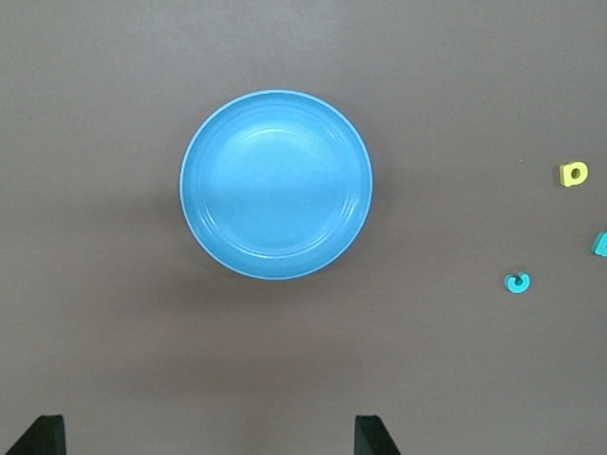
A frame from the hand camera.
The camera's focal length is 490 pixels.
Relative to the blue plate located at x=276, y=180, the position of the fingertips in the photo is lower.
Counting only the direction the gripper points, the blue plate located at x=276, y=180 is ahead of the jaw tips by 0.364 m.
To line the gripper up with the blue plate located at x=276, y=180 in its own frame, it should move 0.046 m to the right and 0.093 m up.
